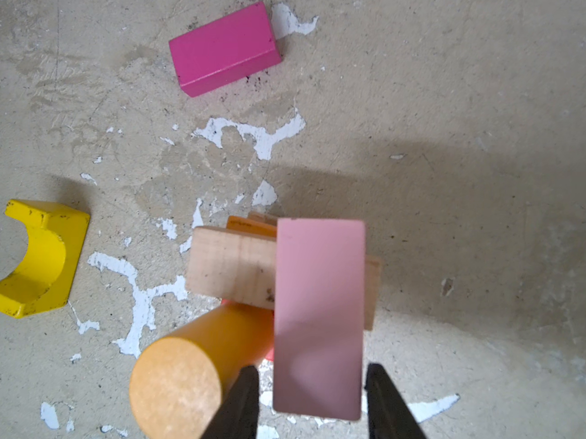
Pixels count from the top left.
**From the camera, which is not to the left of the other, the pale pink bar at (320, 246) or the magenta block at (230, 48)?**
the pale pink bar

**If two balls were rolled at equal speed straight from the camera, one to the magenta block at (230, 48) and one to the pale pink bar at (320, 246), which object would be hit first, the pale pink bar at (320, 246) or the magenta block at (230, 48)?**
the pale pink bar

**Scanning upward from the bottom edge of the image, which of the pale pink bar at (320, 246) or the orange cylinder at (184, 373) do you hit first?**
the orange cylinder

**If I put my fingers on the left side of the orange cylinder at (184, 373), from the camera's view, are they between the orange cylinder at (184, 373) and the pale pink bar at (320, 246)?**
no

